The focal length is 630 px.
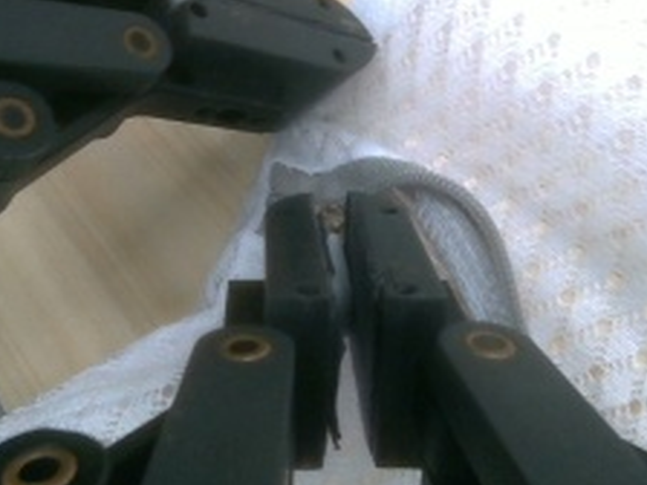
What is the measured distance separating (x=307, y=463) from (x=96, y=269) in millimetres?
80

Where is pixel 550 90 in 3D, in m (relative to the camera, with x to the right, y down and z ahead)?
(0.039, -0.026, 0.110)

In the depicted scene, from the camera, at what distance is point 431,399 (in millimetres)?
82

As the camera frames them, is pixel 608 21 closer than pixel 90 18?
No

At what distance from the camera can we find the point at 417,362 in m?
0.084

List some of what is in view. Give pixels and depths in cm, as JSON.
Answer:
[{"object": "zipper tape", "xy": [449, 232], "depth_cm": 11.4}]

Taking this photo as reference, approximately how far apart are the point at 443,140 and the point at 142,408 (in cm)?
8.0

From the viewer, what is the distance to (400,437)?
88mm

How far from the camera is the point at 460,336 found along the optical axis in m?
0.080

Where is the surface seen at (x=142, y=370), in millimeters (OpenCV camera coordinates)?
(-38, 27, 130)

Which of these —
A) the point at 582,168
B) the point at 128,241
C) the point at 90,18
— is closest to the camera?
the point at 90,18

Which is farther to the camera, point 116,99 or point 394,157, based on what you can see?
point 394,157

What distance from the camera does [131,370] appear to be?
0.131m

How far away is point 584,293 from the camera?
0.106m

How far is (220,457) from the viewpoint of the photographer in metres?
0.062

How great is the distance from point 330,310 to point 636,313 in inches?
2.00

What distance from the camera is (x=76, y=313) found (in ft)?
0.485

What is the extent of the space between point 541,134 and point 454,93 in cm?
1.7
